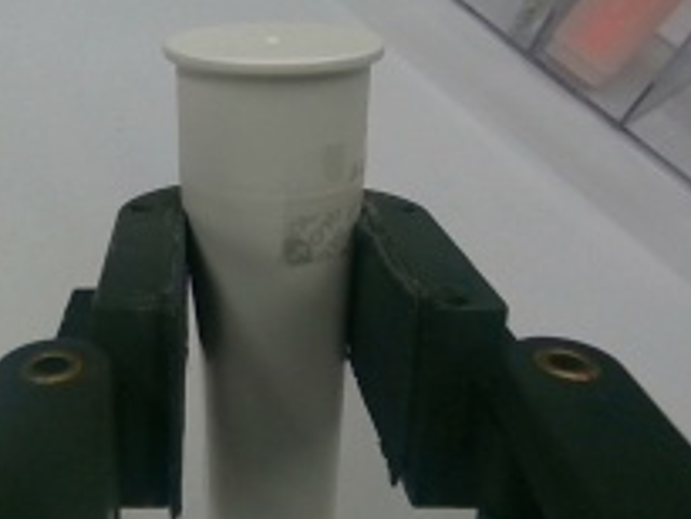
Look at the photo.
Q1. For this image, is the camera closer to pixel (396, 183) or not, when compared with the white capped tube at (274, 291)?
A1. Nope

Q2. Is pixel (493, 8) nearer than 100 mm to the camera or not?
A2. Nope

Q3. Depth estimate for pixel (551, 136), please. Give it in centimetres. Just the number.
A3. 26.8

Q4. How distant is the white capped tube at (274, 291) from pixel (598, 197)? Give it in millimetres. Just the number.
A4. 190

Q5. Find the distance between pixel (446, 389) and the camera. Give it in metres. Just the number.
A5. 0.080

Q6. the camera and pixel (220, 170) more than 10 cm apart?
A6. Nope

